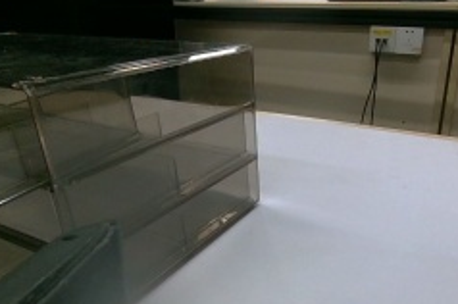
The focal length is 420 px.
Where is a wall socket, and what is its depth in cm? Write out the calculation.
Position in the image: (395, 39)
Opposite edges: (369, 39), (423, 41)
Size in the image = √((423 − 369)² + (41 − 39)²) = 54 px
Real size ≈ 13.4 cm
Distance = focal length × real size / size in the image = 420 × 13.4 / 54 = 104.2 cm
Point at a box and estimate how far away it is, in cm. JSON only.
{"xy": [60, 158], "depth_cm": 17.1}
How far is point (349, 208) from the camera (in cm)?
29.2
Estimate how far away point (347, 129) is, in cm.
46.9
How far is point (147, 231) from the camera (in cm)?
21.5
